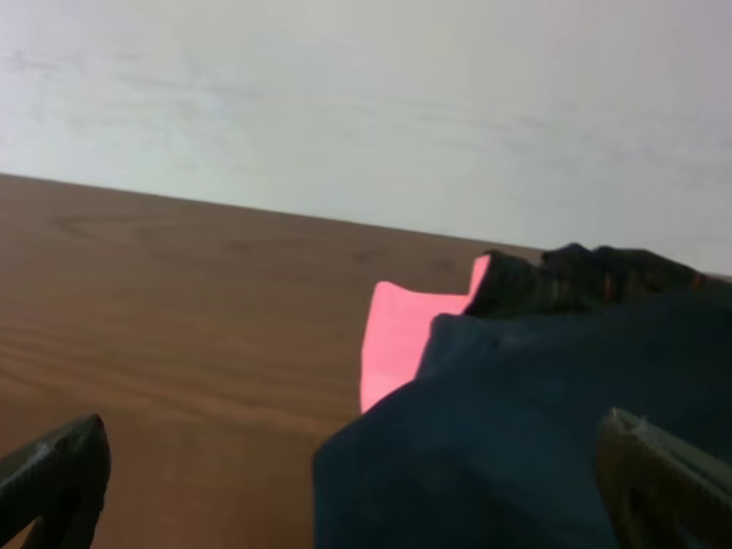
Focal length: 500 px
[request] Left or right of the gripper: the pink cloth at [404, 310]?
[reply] Right, no doubt.
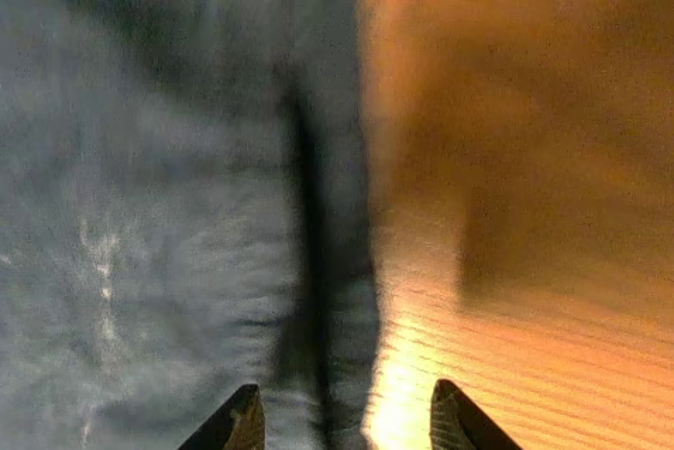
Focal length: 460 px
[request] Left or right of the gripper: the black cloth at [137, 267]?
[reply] Left, no doubt.
